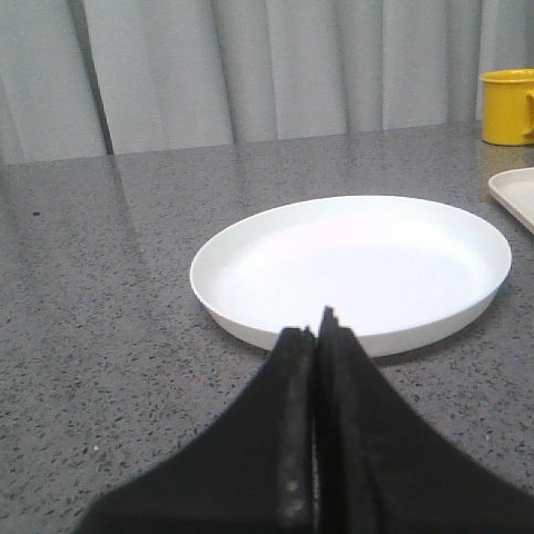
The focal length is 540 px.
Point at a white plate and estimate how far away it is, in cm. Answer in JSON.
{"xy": [408, 269], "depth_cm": 34.0}
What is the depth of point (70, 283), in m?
0.367
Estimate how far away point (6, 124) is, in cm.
68.6
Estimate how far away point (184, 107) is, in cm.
67.8
